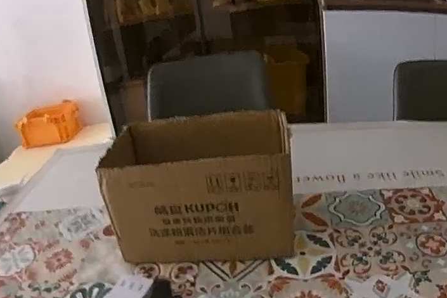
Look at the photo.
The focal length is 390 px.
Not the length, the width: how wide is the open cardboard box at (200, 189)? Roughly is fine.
roughly 230 millimetres
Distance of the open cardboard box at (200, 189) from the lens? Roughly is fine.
roughly 447 millimetres
